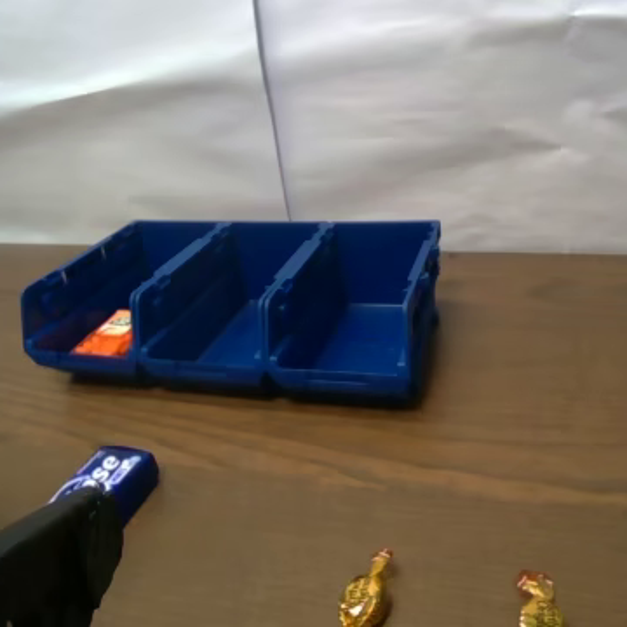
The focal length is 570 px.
1. Relative to the binned orange box at (105, 342), is the camera's pointing error a leftward one?
no
2. Would swinging the camera left bring the binned orange box at (105, 342) closer to the middle of the image?
yes
